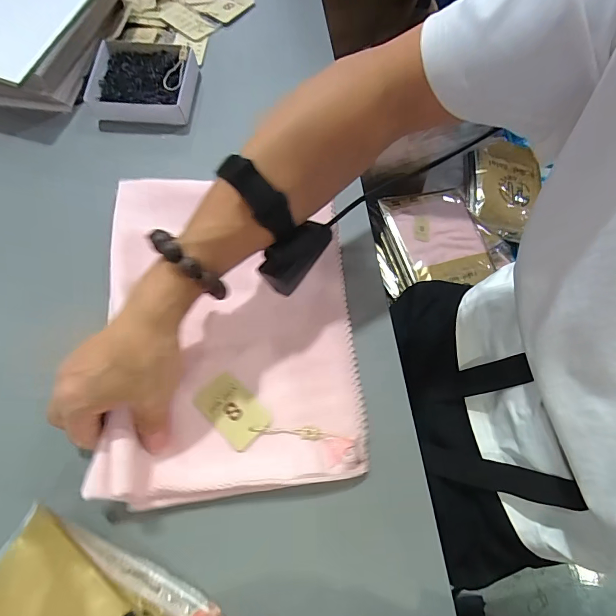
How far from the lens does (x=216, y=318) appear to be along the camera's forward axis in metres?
0.37

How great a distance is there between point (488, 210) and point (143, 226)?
1021 millimetres

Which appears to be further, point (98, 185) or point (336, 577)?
point (98, 185)

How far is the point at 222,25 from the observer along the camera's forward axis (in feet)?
1.83

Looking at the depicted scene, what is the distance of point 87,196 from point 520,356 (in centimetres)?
49.8

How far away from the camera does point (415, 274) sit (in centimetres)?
89.3

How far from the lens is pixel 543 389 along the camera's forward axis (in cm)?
32.0

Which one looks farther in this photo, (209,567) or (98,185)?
(98,185)

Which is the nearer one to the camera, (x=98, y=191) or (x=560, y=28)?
(x=560, y=28)

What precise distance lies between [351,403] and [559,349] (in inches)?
7.12

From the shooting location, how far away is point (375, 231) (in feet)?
3.20

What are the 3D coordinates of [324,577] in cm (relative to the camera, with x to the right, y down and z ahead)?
(1.5, 21.7, 29.8)

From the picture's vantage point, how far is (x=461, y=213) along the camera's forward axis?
3.247 feet

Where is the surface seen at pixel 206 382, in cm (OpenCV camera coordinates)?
(-8.6, 6.8, 35.2)

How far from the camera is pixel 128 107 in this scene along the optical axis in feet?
1.55

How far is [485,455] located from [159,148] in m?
0.52

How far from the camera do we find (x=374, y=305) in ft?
1.26

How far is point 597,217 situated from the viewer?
0.817 ft

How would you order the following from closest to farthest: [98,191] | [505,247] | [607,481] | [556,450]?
[607,481] → [556,450] → [98,191] → [505,247]

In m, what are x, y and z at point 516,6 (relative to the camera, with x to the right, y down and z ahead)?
(0.120, -0.170, 0.215)

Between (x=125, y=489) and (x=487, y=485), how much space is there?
0.34m

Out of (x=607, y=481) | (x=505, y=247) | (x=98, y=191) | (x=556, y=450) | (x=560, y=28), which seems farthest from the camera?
(x=505, y=247)

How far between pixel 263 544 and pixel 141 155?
0.43m
